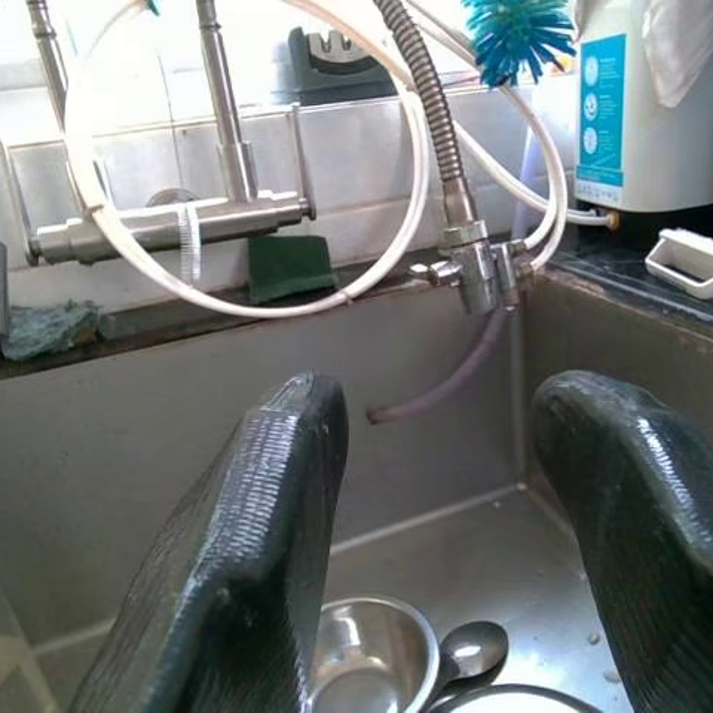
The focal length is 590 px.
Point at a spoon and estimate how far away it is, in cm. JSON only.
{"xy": [476, 646], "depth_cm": 40.1}
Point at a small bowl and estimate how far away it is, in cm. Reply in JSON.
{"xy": [376, 660], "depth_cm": 38.8}
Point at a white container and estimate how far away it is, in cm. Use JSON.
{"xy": [649, 156], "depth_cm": 40.6}
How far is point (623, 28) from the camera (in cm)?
38.9
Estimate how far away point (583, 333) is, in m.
0.406
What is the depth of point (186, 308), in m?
0.427
